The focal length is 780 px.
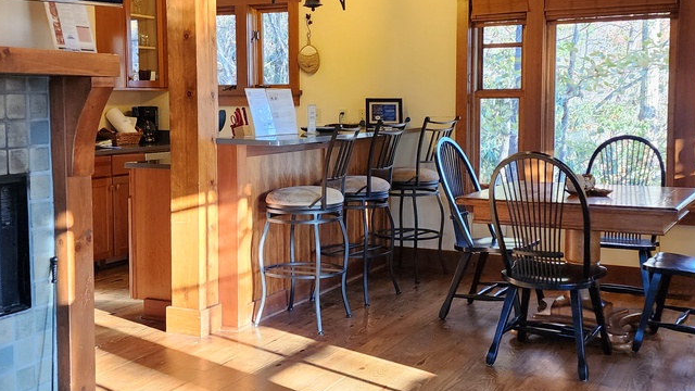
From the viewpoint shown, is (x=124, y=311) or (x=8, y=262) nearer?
(x=8, y=262)

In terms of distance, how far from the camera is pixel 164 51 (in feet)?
22.1

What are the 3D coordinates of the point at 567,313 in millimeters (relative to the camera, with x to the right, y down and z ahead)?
(1204, 642, 4309)

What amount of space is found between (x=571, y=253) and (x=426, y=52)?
85.3 inches

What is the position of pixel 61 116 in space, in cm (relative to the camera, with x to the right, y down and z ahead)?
(-109, -30, 297)

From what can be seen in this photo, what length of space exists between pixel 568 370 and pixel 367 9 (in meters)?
3.27

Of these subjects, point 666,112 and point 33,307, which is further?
point 666,112

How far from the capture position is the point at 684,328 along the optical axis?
3.81 m

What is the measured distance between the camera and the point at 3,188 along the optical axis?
2.90 meters

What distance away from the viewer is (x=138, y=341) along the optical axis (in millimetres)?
4070

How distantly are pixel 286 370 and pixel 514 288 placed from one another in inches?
45.2

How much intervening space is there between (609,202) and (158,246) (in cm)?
244

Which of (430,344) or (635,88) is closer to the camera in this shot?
(430,344)

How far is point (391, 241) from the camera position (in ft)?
17.1

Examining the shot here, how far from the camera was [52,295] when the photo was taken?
120 inches

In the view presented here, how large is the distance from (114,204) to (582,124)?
135 inches

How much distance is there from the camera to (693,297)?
497 cm

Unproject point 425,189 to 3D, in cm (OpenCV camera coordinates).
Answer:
(52, -4, 528)

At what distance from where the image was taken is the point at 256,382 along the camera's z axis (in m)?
3.46

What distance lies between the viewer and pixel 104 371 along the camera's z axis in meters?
3.61

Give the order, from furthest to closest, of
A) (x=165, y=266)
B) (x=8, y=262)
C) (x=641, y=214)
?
(x=165, y=266), (x=641, y=214), (x=8, y=262)

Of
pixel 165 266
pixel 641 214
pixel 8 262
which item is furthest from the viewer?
pixel 165 266

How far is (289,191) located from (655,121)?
8.30 feet
